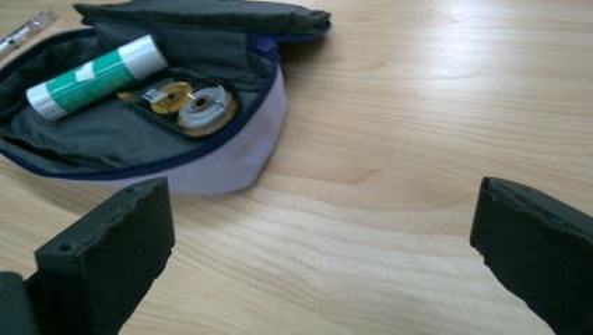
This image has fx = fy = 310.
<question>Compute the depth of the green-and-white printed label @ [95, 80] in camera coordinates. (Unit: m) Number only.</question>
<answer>0.218</answer>
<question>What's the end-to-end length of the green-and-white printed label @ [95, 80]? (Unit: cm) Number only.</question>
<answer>5.6</answer>
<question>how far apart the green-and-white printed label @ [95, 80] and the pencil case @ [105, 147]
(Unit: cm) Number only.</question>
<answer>5.4</answer>
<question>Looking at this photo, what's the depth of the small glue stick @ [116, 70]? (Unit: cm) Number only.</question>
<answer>21.9</answer>
